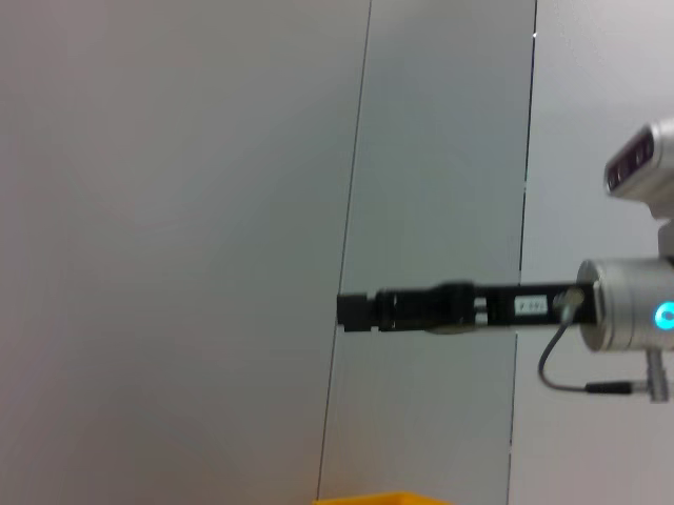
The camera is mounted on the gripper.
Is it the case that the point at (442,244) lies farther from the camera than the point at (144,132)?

Yes

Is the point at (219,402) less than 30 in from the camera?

Yes

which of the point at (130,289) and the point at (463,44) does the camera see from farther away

The point at (463,44)

